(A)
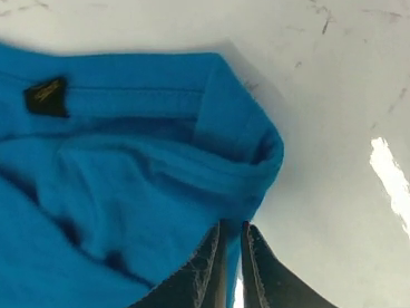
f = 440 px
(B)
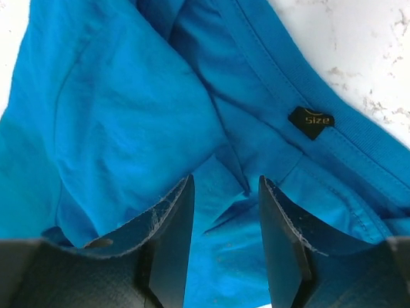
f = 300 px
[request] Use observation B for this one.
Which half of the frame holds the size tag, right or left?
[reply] right
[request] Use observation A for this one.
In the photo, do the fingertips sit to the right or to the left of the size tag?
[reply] right
